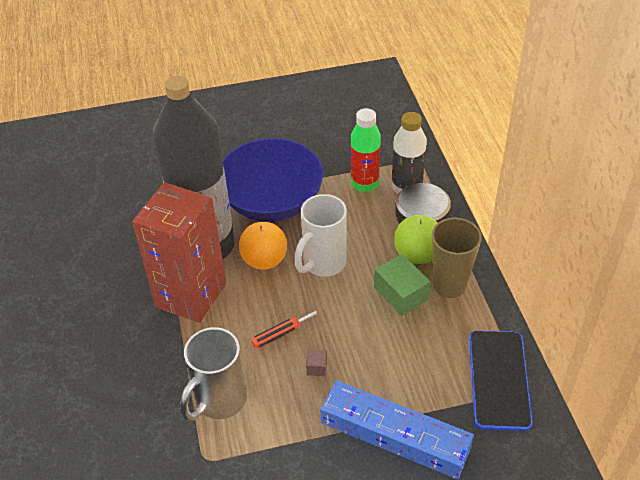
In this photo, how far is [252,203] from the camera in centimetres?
139.7

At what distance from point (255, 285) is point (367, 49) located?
2005mm

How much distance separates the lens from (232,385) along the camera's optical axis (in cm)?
109.6

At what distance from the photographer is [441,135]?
2.810 m

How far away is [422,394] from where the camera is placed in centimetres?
115.8

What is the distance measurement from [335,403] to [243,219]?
0.388 metres

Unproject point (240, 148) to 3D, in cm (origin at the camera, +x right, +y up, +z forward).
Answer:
(-12.9, 14.8, 140.3)

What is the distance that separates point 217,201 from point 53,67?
2.110 m

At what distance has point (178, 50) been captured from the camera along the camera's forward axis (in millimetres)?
3153

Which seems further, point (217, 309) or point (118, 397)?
point (217, 309)

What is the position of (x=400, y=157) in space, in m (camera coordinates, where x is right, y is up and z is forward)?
(0.125, 0.128, 1.347)

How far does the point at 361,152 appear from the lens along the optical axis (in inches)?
53.17

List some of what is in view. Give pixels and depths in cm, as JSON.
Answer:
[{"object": "bottle", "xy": [365, 152], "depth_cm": 134.9}, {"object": "box", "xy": [181, 251], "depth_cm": 112.9}]

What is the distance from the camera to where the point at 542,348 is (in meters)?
1.937

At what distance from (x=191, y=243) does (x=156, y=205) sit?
70mm

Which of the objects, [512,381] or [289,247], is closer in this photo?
[512,381]

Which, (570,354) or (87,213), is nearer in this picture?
(87,213)

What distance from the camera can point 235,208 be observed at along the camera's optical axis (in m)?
1.324
